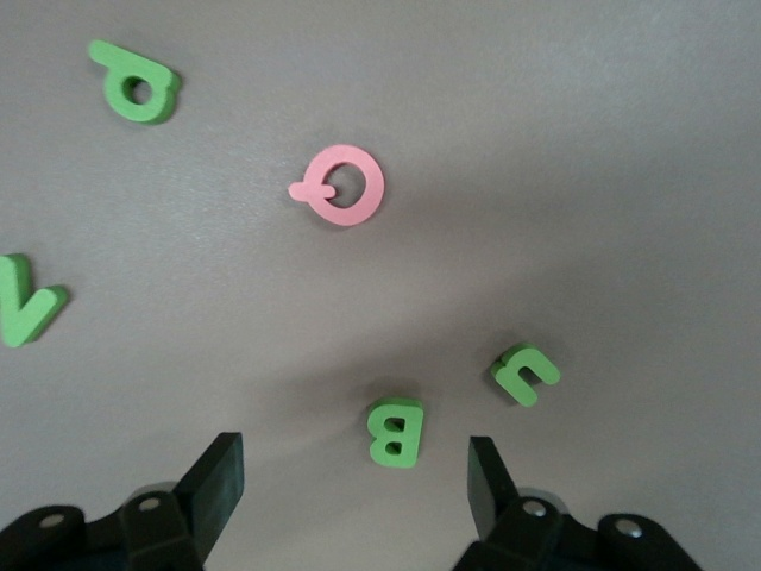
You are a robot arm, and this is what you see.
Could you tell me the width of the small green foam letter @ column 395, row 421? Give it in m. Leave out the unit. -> 0.023
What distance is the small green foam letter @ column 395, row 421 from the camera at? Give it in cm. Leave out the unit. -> 21.8
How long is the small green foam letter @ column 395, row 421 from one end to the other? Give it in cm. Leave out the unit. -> 3.3
